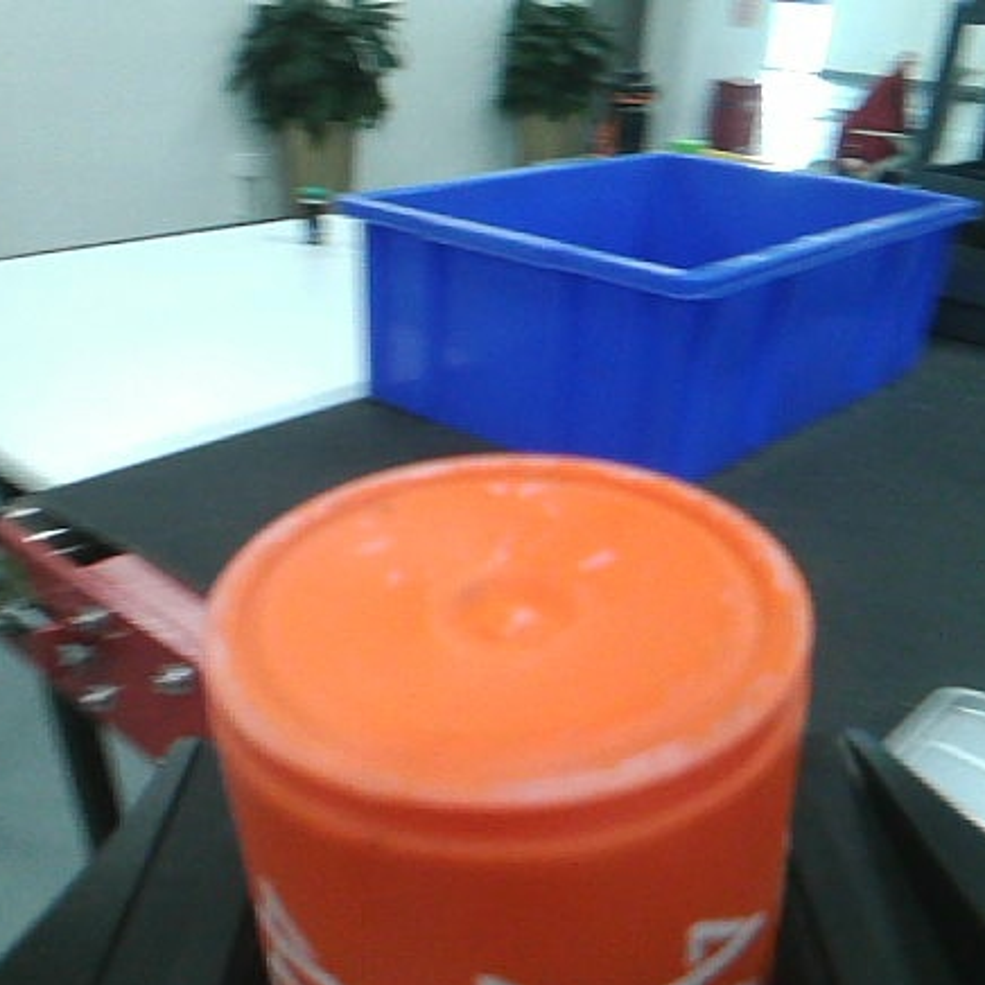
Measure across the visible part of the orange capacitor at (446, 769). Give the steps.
Actual span ≈ 4.1 cm
Edge pixels: (222, 769), (796, 769)
Apparent span = 796 - 222 = 574 px
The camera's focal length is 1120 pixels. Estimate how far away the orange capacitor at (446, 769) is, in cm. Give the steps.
Distance = focal length · actual span / apparent span = 1120 · 4.1 / 574 = 8.0 cm
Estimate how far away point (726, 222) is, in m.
1.156
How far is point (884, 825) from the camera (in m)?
0.093
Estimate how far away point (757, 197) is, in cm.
110.2
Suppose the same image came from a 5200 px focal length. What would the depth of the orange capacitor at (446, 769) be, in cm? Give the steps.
Distance = focal length · actual span / apparent span = 5200 · 4.1 / 574 = 37.1 cm
